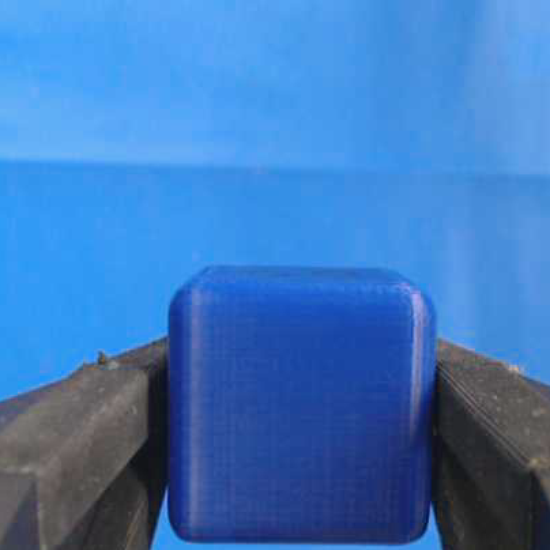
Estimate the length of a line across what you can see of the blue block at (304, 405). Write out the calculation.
Real span: about 4.0 cm
Opposite edges: (168, 404), (430, 406)
Span in the image = sqrt((430 - 168)^2 + (406 - 404)^2) = 262 px
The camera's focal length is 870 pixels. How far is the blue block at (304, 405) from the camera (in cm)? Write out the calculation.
Distance from the camera = focal length * real span / span in the image = 870 * 4.0 / 262 = 13.3 cm
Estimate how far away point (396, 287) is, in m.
0.133
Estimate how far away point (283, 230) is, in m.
0.368
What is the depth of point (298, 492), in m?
0.133
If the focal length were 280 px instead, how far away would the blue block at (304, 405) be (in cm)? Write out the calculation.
Distance from the camera = focal length * real span / span in the image = 280 * 4.0 / 262 = 4.3 cm
